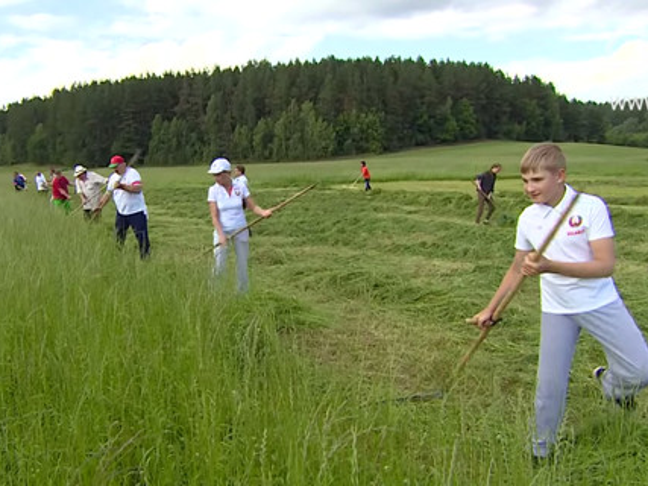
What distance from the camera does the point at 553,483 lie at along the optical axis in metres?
2.15

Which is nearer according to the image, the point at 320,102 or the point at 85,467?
the point at 85,467

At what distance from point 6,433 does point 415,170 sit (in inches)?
1395

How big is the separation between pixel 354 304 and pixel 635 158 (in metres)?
48.1

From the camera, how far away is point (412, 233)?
11.9 m

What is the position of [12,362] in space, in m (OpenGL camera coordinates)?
(-1.50, -0.58, -2.92)

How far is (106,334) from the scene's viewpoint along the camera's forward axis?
10.4 feet

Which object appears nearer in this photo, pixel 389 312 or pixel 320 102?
pixel 389 312

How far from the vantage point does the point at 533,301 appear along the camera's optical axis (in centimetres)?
650

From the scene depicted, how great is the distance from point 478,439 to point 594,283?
1029 millimetres

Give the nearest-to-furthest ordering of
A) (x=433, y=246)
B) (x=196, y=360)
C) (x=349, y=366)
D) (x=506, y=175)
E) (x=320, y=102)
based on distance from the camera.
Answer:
(x=196, y=360)
(x=349, y=366)
(x=433, y=246)
(x=506, y=175)
(x=320, y=102)

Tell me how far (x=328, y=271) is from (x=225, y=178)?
2181 mm

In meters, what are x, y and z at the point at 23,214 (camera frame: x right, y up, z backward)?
(-5.27, 0.49, -10.58)

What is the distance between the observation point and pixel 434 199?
660 inches

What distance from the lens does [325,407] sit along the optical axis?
2.86 meters

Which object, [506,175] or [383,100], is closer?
[506,175]

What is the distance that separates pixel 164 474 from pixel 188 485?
106 mm

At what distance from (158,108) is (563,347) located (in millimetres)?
81037

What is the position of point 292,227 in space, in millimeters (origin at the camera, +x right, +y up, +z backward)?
(-707, 355, -13372)

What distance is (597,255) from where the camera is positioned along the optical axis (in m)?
2.78

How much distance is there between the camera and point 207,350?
10.1 feet

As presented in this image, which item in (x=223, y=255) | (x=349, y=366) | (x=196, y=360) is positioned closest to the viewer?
(x=196, y=360)

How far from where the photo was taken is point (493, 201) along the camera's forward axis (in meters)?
14.8
